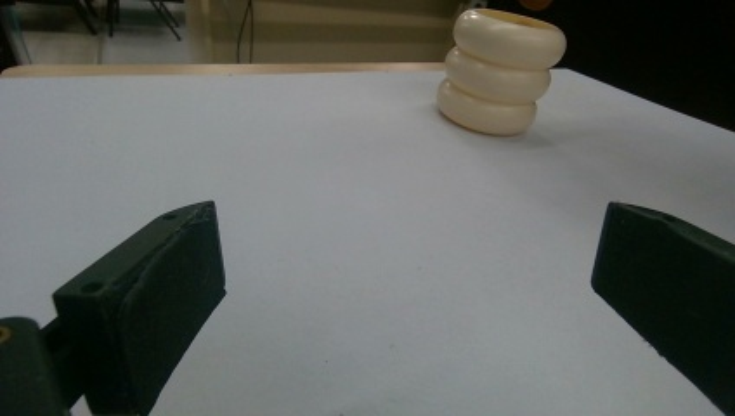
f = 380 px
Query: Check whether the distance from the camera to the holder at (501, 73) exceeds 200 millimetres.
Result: yes
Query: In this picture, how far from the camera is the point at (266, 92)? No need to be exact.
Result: Somewhere near 38 centimetres.
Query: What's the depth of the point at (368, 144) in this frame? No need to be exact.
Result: About 32 centimetres from the camera.
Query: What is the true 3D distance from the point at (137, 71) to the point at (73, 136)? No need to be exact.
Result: Estimated: 18 centimetres.
